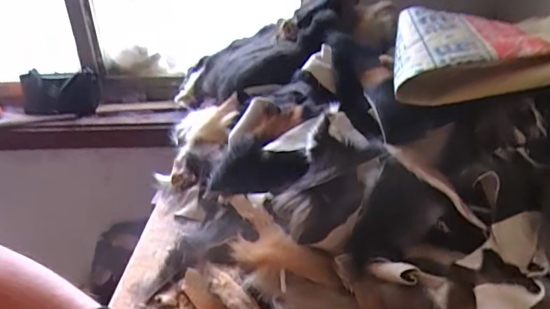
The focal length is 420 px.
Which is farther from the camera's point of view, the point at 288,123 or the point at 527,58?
the point at 288,123

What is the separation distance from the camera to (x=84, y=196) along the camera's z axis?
118.1cm

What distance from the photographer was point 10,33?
126.5 cm

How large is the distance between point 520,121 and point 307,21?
0.439 m

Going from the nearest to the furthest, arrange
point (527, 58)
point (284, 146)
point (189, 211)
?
point (527, 58) → point (284, 146) → point (189, 211)

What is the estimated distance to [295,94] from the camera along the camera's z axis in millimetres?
717

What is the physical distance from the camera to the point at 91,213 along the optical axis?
3.952 feet

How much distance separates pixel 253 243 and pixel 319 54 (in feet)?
1.100

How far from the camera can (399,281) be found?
1.497 feet

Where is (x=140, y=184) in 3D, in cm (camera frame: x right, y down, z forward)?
(-36.4, 8.1, 113.7)

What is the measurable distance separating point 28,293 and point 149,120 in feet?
2.663

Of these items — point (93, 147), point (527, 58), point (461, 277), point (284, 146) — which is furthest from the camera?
point (93, 147)

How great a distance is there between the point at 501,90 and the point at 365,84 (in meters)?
0.194

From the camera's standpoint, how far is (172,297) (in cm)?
51.7

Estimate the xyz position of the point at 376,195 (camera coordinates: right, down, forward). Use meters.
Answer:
(0.127, 0.051, 0.527)

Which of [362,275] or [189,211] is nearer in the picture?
[362,275]

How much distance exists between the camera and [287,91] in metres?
0.738

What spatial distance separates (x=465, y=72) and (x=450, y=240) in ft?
0.673

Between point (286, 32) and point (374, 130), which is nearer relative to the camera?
point (374, 130)

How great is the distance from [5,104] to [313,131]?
1.016 metres

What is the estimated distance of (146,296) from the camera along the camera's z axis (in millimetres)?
530

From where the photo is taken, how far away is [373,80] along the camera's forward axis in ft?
2.077

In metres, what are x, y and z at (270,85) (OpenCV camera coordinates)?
(-0.008, -0.132, 0.806)
